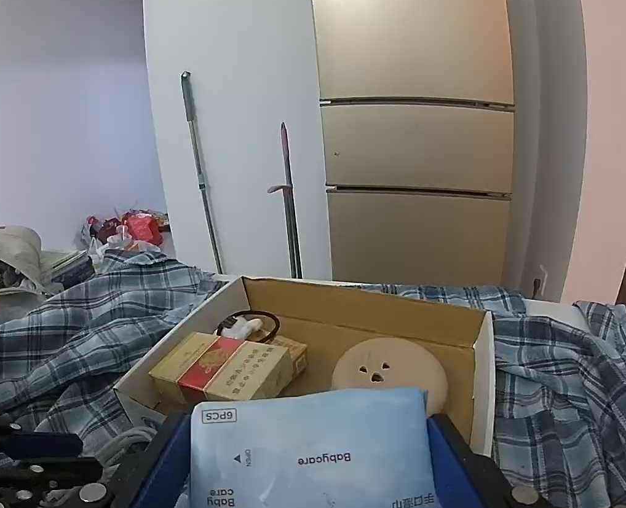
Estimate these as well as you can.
(1) How far is the spot at pixel [286, 404] from me, looking through this camera? Use cm. Reply in plain English.
Solution: Somewhere near 11 centimetres.
(2) Range to the spot at pixel [313, 193]? Use cm. Reply in plain English.
Solution: It's 164 centimetres away.
(3) Which of the two, the spot at pixel [301, 174] or the spot at pixel [393, 504], is further from the camera? Reply in plain English.
Solution: The spot at pixel [301, 174] is further away.
